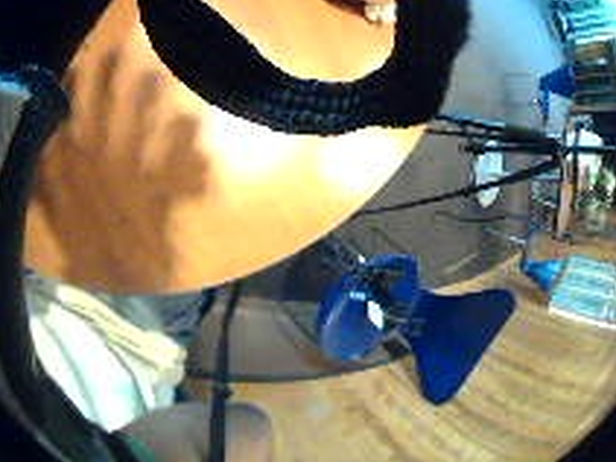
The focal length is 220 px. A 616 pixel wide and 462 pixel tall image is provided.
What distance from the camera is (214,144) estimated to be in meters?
0.170

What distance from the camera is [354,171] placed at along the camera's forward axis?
22.2 centimetres

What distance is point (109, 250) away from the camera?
165 mm

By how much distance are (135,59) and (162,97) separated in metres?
0.048

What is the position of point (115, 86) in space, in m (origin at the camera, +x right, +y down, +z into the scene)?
(-0.172, -0.113, 0.121)

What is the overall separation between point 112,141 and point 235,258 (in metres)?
0.156

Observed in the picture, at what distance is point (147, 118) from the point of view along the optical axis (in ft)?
0.467

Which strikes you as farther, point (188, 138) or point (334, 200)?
point (334, 200)

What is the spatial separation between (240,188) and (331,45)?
173 mm

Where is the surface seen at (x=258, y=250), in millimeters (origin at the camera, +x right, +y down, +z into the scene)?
(-47, 19, 213)

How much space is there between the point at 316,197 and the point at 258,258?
83 millimetres

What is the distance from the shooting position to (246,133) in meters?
0.176

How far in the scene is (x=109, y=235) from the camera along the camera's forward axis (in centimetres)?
16.1

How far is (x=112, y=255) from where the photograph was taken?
16.7 cm

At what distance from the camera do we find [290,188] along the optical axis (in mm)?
204

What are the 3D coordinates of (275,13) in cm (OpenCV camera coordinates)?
(-3.1, -20.7, 14.3)

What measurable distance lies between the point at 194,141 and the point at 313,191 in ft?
0.393

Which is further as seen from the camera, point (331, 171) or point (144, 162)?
point (331, 171)

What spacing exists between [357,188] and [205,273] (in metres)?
0.175

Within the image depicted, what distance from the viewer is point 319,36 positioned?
16.4 centimetres
